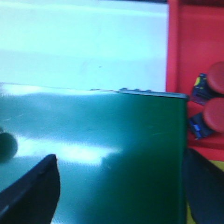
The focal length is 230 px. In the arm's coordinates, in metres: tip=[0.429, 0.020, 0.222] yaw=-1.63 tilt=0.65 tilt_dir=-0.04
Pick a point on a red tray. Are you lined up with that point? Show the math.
Red tray: at (180, 46)
Going straight down, the gripper lands at: (125, 172)
Offset right in the picture ≈ 0.086 m
Offset up in the picture ≈ 0.180 m
Picture right, in the arm's axes = (cos(yaw), sin(yaw)) = (cos(-1.63), sin(-1.63)) = (-0.059, -0.998)
Picture up, in the arm's axes = (-sin(yaw), cos(yaw)) = (0.998, -0.059)
Move = offset right × picture right + offset up × picture up = 0.086 × (-0.059, -0.998) + 0.180 × (0.998, -0.059) = (0.175, -0.096) m
Target = tip + move = (0.429, 0.020) + (0.175, -0.096) = (0.604, -0.076) m
Length of the move = √(0.175² + (-0.096)²) = 0.200 m
Lined up (within 0.02 m)? 0.200 ≥ 0.02, so no
